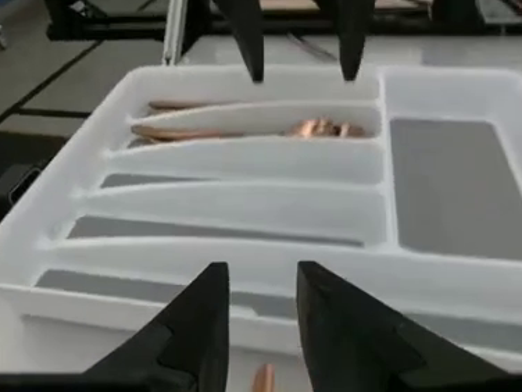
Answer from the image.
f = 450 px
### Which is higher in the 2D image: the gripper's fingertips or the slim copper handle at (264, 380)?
the gripper's fingertips

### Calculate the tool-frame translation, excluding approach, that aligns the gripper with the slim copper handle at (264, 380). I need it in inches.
right by 0.6 and down by 5.1

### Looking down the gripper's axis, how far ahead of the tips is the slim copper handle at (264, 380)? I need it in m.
0.108

